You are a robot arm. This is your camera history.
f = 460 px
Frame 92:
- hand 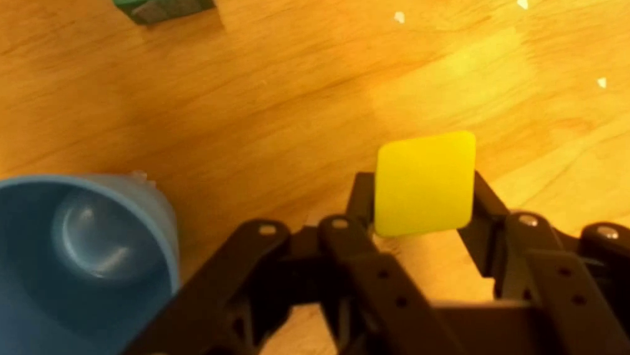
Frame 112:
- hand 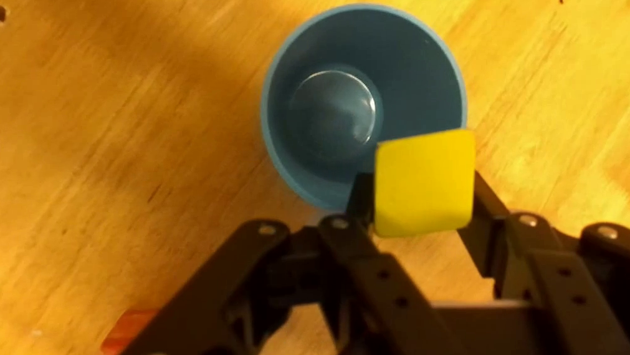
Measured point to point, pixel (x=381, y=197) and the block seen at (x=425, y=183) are 14 millimeters apart.
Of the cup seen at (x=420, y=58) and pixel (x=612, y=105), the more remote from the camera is pixel (x=612, y=105).
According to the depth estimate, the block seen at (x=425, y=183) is 135 millimeters from the camera.
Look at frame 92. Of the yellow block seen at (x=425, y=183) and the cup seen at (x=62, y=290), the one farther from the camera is the cup.
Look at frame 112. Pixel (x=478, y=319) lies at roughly 92 millimeters from the camera.
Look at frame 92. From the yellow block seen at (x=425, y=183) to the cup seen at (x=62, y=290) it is 168 millimeters.
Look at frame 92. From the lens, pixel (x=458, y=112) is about 254 millimeters away.
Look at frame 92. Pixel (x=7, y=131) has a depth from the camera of 222 millimeters.
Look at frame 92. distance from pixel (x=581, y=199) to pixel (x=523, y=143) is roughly 53 millimeters
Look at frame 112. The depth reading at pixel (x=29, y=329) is 251 millimeters.
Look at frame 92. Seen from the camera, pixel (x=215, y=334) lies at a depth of 87 millimeters.
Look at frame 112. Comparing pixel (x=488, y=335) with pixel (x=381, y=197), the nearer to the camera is pixel (x=488, y=335).
